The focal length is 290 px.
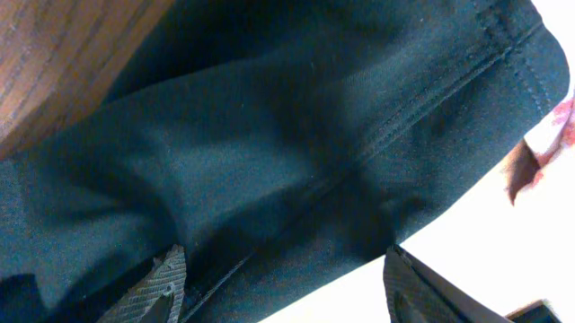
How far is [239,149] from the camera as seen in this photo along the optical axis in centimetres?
9.4

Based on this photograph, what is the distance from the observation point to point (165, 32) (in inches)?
3.12

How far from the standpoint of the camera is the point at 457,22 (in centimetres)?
8.6

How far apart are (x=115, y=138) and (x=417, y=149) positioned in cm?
9.6

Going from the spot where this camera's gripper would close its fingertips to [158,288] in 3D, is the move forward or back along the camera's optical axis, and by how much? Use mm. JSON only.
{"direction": "back", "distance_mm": 19}

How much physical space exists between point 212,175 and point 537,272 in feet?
0.66

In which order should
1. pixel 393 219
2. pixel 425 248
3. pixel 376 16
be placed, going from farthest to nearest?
pixel 425 248
pixel 393 219
pixel 376 16

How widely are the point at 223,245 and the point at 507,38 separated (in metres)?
0.12

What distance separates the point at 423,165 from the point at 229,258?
7.8 centimetres

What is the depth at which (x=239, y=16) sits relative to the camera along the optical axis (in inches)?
3.16

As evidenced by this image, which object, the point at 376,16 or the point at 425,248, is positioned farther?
the point at 425,248

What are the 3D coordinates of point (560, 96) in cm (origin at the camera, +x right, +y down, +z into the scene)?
(9.1, -2.1, 9.5)

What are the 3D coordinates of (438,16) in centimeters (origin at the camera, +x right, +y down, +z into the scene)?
(4.5, -4.2, 8.4)

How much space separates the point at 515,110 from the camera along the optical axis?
3.71 inches

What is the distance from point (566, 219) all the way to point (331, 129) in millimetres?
109

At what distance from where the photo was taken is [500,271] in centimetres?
16.7

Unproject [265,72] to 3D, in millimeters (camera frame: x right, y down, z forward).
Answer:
(-6, -26, 86)

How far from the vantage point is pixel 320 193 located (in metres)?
0.10

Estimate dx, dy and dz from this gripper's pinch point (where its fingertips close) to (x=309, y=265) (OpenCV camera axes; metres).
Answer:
(0.009, 0.005, 0.015)

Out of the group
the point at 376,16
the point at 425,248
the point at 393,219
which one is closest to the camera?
the point at 376,16

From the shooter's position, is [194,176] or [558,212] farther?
[558,212]

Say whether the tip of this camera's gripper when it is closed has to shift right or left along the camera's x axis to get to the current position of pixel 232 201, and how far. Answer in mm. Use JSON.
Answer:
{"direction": "left", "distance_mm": 18}

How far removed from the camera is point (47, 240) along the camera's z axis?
9.8 centimetres

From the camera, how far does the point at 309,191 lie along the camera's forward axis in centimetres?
10.4

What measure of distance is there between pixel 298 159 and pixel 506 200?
10.8cm

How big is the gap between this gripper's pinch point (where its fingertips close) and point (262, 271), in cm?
1.9

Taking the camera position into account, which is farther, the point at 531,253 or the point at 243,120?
the point at 531,253
